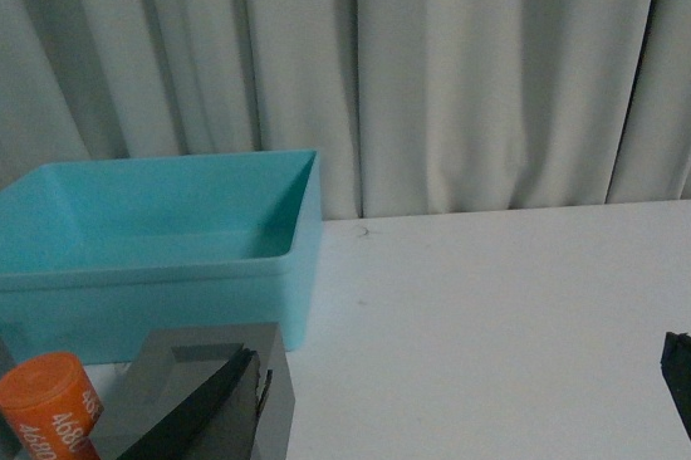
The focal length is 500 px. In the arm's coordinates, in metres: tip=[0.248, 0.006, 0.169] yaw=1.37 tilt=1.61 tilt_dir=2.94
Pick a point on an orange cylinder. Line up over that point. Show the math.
Orange cylinder: at (50, 405)
Where the gripper would land: below the picture
Error right in the picture ≈ -0.228 m
Error up in the picture ≈ 0.142 m
Picture right, in the arm's axes = (cos(yaw), sin(yaw)) = (cos(1.37), sin(1.37)) = (0.199, 0.980)
Picture up, in the arm's axes = (-sin(yaw), cos(yaw)) = (-0.980, 0.199)
Move = error right * picture right + error up * picture up = -0.228 * (0.199, 0.980) + 0.142 * (-0.980, 0.199) = (-0.185, -0.195) m
Target = tip + move = (0.248, 0.006) + (-0.185, -0.195) = (0.063, -0.189) m
Distance to move = sqrt((-0.185)^2 + (-0.195)^2) = 0.269 m
Already lined up (within 0.02 m)? 0.269 >= 0.02, so no
